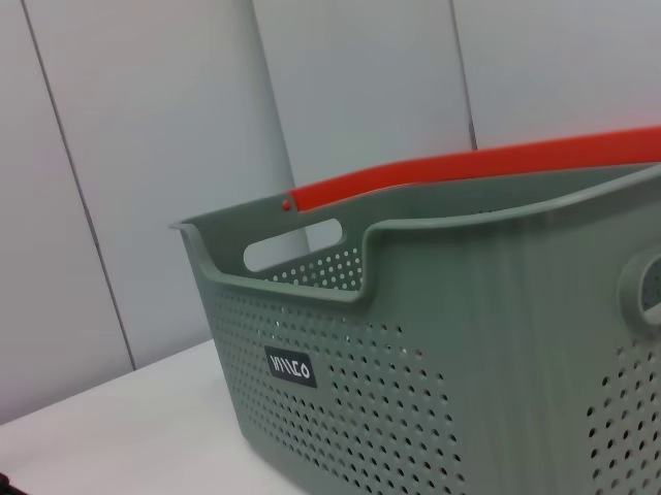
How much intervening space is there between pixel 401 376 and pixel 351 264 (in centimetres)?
31.8

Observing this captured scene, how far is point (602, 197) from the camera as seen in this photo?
24.6cm

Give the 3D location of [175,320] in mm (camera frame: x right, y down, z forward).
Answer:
(-220, 96, 856)

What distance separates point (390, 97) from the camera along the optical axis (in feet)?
2.070

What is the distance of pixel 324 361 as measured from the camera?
1.148ft

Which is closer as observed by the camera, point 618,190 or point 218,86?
point 618,190

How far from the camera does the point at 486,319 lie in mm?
251

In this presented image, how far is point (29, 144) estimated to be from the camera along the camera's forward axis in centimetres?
74.7

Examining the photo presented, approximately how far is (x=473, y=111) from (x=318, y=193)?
160 mm

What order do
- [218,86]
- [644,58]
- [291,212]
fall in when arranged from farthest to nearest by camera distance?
[218,86]
[291,212]
[644,58]

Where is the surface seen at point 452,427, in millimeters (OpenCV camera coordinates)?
(52, 80, 283)

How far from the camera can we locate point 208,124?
0.853 metres

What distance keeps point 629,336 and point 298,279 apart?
35.5 cm

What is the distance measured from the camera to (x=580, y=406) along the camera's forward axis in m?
0.264

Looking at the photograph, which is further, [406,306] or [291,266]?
[291,266]

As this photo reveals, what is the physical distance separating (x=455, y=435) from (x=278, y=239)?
67.0cm

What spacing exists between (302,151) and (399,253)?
0.581 metres

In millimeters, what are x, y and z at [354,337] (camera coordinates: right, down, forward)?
(9, 45, 319)

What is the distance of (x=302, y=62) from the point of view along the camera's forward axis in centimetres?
75.9

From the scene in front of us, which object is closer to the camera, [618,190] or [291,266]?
[618,190]

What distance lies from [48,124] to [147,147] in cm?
11.8

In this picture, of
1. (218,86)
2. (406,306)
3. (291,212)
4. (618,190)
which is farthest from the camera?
(218,86)

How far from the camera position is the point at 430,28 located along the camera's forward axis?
554 mm
